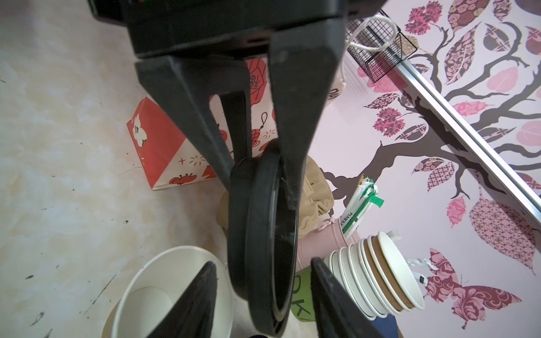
Depth to the surface at 398,20, please. Use cm.
Answer: 59.6
Check: the surface at 379,211 nearer than 30 cm to camera? Write 1 for yes and 0 for no.
Answer: 0
How far from the camera would you say the surface at 325,229 is? Use cm.
Answer: 39.3
Going by depth from the camera, is the surface at 307,309 the nearer one relative to the surface at 62,174? Write 1 for yes and 0 for no.
Answer: 0
